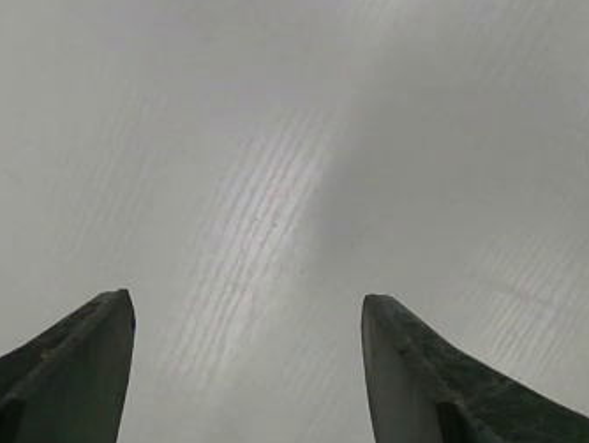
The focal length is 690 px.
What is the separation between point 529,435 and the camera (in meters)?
0.075

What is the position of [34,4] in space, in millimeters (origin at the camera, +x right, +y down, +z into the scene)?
(-116, -97, 303)

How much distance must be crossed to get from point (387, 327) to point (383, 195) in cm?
17.6

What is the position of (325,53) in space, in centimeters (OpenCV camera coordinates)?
(1.3, -7.0, 29.0)

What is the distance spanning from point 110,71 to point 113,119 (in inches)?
0.82

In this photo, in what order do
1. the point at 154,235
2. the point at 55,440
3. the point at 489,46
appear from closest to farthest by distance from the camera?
the point at 55,440
the point at 489,46
the point at 154,235

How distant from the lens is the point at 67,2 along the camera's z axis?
30.1 cm

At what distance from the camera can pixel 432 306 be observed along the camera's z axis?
0.297m

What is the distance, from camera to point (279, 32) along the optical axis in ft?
0.955

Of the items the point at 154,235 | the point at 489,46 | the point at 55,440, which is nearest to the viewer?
the point at 55,440

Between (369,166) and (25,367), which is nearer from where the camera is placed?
(25,367)

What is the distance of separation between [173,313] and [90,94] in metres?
0.105

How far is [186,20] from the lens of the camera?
0.969 ft

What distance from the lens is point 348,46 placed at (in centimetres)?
28.8

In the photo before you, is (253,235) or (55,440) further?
(253,235)

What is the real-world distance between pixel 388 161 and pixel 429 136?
0.019 m

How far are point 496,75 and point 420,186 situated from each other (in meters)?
0.054

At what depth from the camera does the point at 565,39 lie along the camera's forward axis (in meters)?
0.278

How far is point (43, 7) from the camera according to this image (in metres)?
0.303

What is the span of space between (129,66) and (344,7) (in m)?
0.096

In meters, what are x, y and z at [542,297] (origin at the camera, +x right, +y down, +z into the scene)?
(0.103, 0.032, 0.291)

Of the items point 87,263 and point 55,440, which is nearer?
point 55,440

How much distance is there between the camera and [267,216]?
0.989ft
